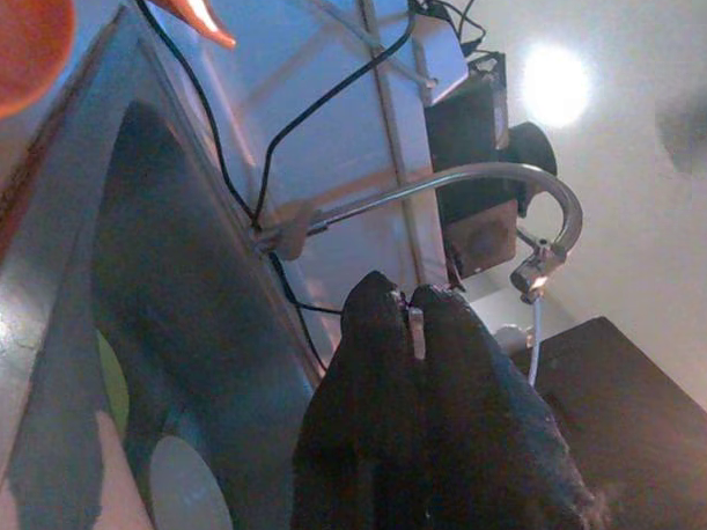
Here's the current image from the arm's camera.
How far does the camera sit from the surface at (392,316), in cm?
Estimated at 8.0 cm.
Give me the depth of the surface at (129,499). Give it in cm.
About 12.4 cm.
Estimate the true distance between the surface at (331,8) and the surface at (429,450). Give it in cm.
Around 46.8 cm, point to point.
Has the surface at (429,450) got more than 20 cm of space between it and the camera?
no
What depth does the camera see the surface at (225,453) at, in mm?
Close to 570 mm.
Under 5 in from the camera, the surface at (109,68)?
no
